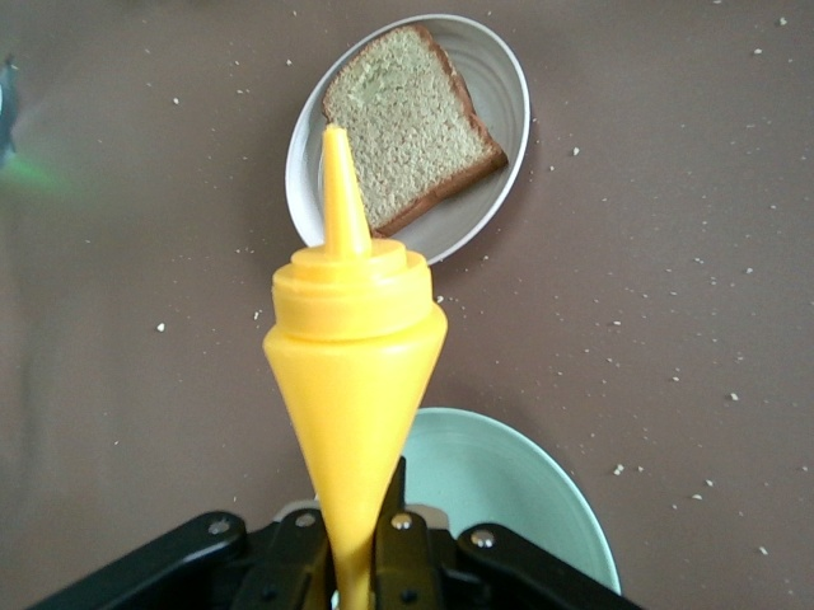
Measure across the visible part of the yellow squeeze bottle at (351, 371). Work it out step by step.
Real size ≈ 3.9 cm
Edge pixels: (263, 346), (423, 391)
Apparent size = √((423 − 263)² + (391 − 346)²) = 166 px
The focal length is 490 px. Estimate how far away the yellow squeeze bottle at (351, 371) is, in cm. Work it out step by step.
Distance from the camera = focal length × real size ÷ apparent size = 490 × 3.9 ÷ 166 = 11.5 cm
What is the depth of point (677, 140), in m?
0.288
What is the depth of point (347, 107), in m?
0.377
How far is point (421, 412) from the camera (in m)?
0.303
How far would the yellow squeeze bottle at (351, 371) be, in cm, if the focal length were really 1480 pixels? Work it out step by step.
Distance from the camera = focal length × real size ÷ apparent size = 1480 × 3.9 ÷ 166 = 34.8 cm
